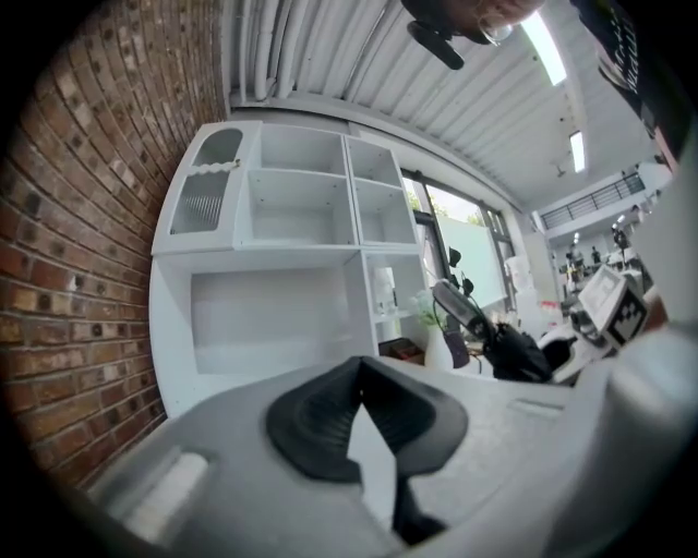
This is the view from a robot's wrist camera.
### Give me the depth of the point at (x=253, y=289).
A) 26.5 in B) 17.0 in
A)

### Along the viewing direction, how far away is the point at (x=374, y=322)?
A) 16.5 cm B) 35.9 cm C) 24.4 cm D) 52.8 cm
D)

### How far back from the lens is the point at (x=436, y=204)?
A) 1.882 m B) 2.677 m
A)

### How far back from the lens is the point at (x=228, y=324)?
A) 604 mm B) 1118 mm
A)

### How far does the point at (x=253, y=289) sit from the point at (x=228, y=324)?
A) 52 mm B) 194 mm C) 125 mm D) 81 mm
B)

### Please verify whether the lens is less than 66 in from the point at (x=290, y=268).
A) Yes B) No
A)

